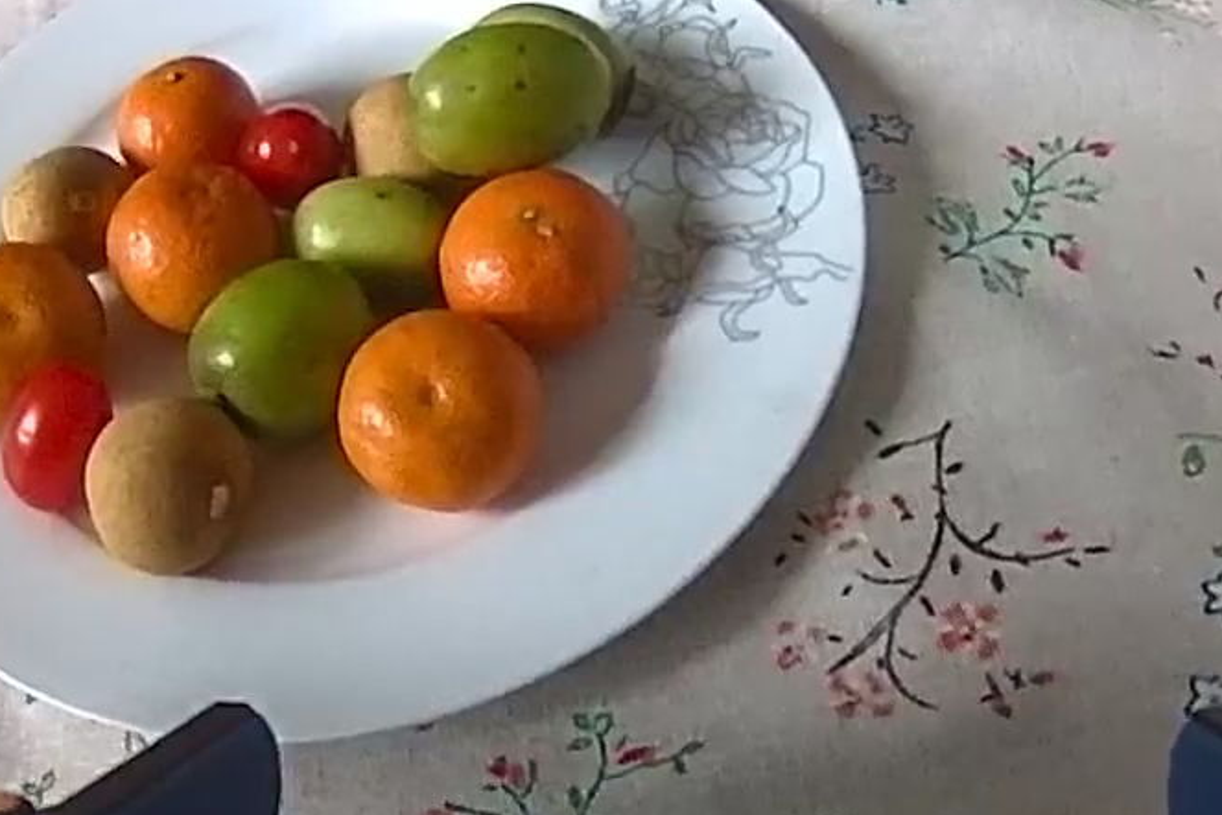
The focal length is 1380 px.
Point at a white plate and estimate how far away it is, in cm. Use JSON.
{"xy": [356, 616], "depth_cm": 21.1}
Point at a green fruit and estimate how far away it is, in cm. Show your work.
Location: (275, 342)
Edge pixels: (244, 415), (313, 260)
Apparent span = √((313 − 244)² + (415 − 260)²) = 170 px
Physical span ≈ 2.9 cm
Distance from the camera = focal length × physical span / apparent span = 1380 × 2.9 / 170 = 23.5 cm
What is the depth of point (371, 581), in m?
0.22
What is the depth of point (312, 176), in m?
0.25
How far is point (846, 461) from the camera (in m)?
0.23
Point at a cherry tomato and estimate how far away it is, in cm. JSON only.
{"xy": [59, 408], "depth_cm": 21.4}
